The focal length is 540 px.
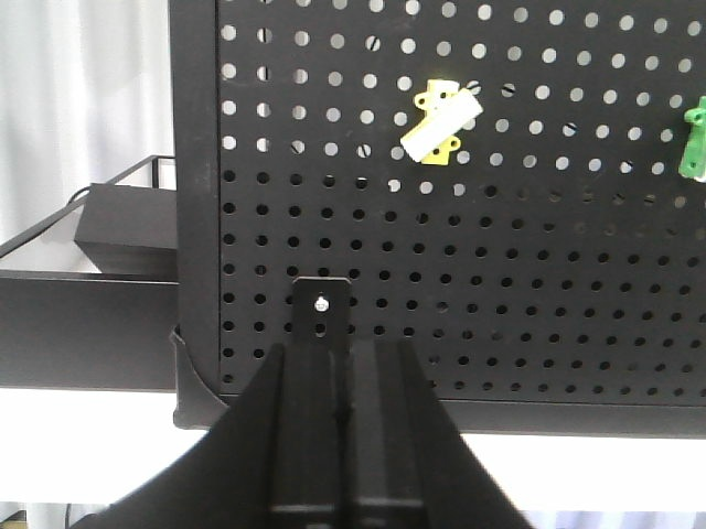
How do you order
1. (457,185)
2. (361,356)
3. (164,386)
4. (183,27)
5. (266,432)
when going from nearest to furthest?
(266,432)
(361,356)
(183,27)
(457,185)
(164,386)

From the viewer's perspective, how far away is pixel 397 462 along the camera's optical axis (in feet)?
0.248

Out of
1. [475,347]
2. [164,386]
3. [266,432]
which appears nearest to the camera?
[266,432]

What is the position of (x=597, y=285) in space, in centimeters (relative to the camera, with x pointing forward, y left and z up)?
(28.8, -13.4, -2.4)

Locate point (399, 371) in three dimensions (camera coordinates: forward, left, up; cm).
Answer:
(9.8, -1.1, -2.4)

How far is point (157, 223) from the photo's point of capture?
0.320 meters

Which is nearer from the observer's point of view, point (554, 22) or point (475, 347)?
point (554, 22)

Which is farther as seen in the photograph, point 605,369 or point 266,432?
point 605,369

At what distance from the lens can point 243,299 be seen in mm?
279

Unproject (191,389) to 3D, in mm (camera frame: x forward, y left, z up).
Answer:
(294, 81, -80)

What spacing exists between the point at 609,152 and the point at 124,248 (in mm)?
262

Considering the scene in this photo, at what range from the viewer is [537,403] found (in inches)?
12.12

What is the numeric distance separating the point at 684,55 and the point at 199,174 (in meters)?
0.228

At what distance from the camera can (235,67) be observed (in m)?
0.243

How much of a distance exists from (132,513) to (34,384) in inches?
12.28

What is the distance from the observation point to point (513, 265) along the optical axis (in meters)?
0.278

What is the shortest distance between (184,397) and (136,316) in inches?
2.19

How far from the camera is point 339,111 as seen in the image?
0.254m

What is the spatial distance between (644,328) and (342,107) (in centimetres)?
20.0

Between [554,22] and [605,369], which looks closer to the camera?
[554,22]

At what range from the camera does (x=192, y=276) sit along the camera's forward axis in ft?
0.891

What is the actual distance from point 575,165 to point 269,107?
5.80 inches

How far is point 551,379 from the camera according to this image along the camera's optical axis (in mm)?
303
